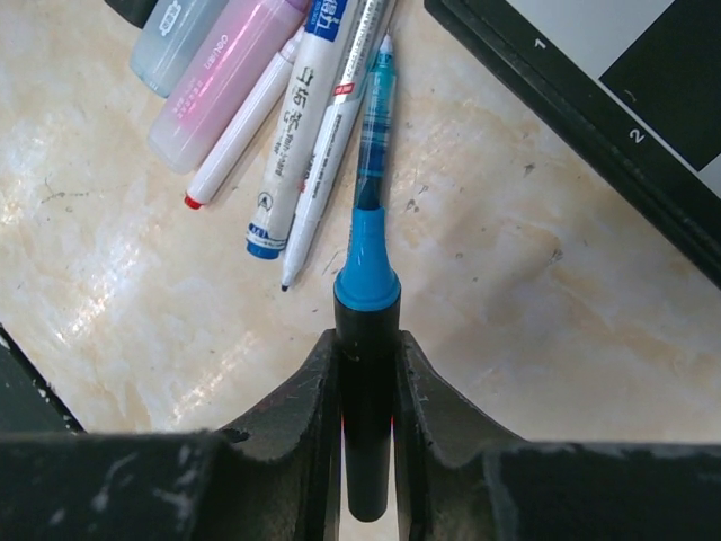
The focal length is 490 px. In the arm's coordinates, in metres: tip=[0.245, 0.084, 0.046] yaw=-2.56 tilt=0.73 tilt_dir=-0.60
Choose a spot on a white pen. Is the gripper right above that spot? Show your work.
White pen: pixel (365, 38)
Spot straight below the gripper: (405, 309)
Offset right in the picture ≈ -0.011 m
Offset up in the picture ≈ 0.092 m
Picture right, in the arm's axes = (cos(yaw), sin(yaw)) = (cos(-2.56), sin(-2.56)) = (-0.836, -0.549)
Picture up, in the arm's axes = (-sin(yaw), cos(yaw)) = (0.549, -0.836)
Move = offset right × picture right + offset up × picture up = -0.011 × (-0.836, -0.549) + 0.092 × (0.549, -0.836) = (0.060, -0.071) m
Target = tip + move = (0.245, 0.084) + (0.060, -0.071) = (0.305, 0.013) m
Distance to move = √(0.060² + (-0.071)²) = 0.093 m
Lined up (within 0.02 m)? 0.093 ≥ 0.02, so no
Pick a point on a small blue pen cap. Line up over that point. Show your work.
Small blue pen cap: pixel (365, 282)
Spot straight below the gripper: (405, 309)
Offset right in the picture ≈ 0.009 m (measured in the arm's xy plane; from this camera angle, the point appears left of the landing spot)
Offset up in the picture ≈ 0.025 m
Picture right, in the arm's axes = (cos(yaw), sin(yaw)) = (cos(-2.56), sin(-2.56)) = (-0.836, -0.549)
Picture up, in the arm's axes = (-sin(yaw), cos(yaw)) = (0.549, -0.836)
Move = offset right × picture right + offset up × picture up = 0.009 × (-0.836, -0.549) + 0.025 × (0.549, -0.836) = (0.006, -0.026) m
Target = tip + move = (0.245, 0.084) + (0.006, -0.026) = (0.251, 0.058) m
Distance to move = √(0.006² + (-0.026)²) = 0.027 m
Already lined up (within 0.02 m)? 0.027 ≥ 0.02, so no
